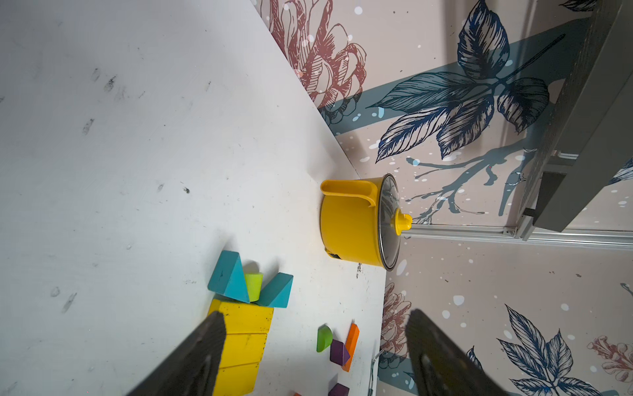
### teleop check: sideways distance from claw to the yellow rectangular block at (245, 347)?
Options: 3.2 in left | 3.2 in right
3.2 in left

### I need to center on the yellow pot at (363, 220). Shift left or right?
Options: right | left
right

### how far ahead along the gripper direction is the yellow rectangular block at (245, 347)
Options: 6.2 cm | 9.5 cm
9.5 cm

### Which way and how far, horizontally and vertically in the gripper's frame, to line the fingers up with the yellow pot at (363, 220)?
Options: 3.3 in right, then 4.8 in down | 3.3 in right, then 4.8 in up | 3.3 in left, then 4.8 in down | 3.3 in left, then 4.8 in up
3.3 in right, then 4.8 in down

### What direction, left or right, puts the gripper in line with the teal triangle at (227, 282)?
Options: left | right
left

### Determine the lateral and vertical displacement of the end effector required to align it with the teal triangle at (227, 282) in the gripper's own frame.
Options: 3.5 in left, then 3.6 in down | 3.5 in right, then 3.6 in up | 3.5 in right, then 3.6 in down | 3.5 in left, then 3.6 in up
3.5 in left, then 3.6 in down

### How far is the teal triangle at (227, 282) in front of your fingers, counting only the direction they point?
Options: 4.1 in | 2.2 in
4.1 in

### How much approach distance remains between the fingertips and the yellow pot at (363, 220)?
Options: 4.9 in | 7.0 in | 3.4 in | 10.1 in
10.1 in

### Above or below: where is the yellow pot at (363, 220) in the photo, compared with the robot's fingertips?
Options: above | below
above

